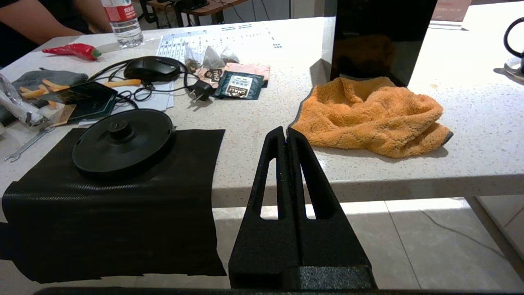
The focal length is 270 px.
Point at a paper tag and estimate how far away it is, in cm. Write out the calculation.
Location: (239, 85)
Endpoints: (227, 85), (250, 88)
Size in pixels = sqrt((250 - 227)^2 + (88 - 85)^2) = 23 px
True size: about 3.7 cm
Distance from the camera = focal length * true size / size in pixels = 270 * 3.7 / 23 = 43.4 cm
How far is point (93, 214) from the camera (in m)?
0.288
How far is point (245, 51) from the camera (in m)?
0.594
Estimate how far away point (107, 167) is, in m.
0.284
